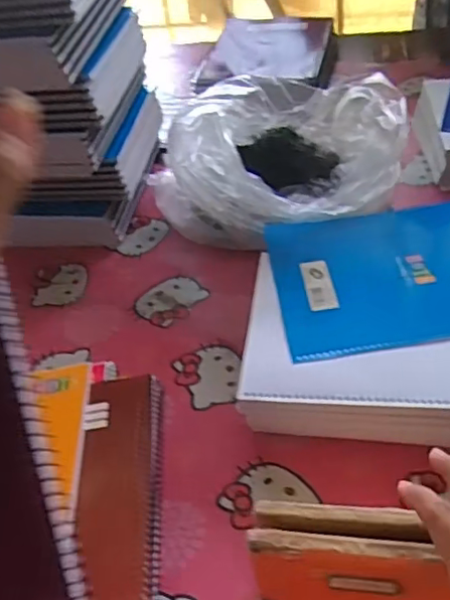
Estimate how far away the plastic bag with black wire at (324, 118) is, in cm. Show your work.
Edge pixels: (148, 180), (400, 180)
True size ≈ 32.6 cm
Size in the image = 400 - 148 = 252 px
Focal length ≈ 600 px
Distance = focal length · true size / size in the image = 600 · 32.6 / 252 = 77.6 cm
